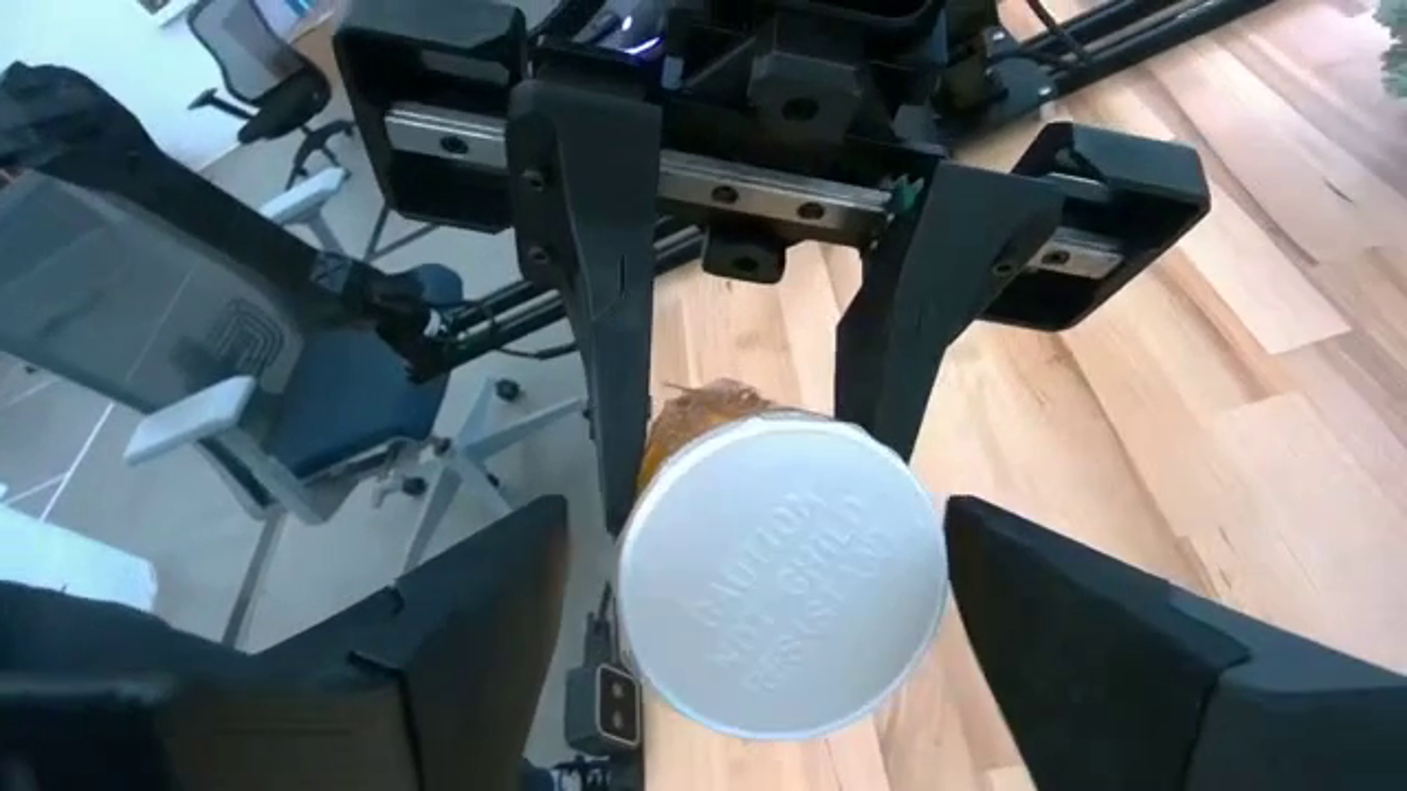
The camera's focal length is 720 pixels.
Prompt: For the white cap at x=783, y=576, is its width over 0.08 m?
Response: no

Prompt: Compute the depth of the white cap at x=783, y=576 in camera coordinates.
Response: It's roughly 9.7 cm from the lens.

